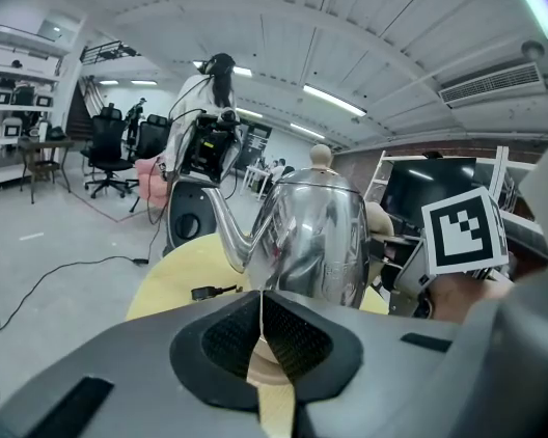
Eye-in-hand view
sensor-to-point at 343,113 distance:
3.31 m
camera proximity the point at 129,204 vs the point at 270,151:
the point at 129,204
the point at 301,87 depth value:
2.88 m
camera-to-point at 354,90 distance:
2.30 m
